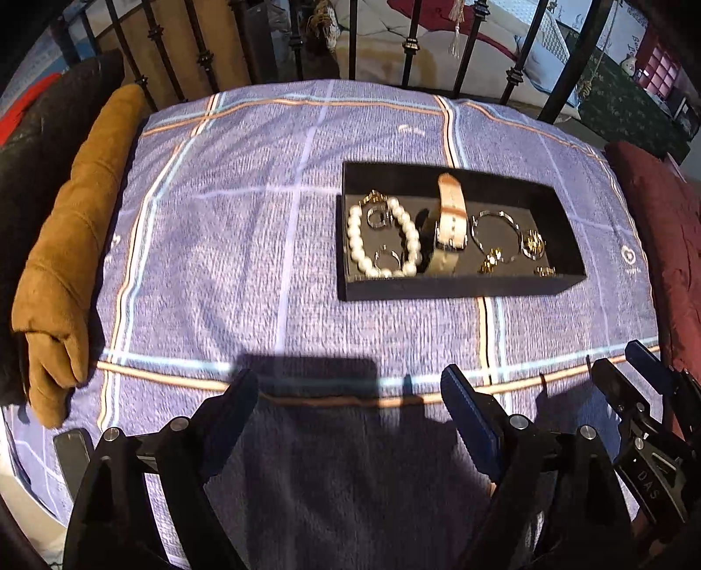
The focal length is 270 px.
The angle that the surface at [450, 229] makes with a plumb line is 68 degrees.
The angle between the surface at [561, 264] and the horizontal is 86 degrees.
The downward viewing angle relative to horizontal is 69 degrees.
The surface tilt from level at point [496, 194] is 90 degrees.
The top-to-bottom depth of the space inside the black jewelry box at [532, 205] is 3.6cm.
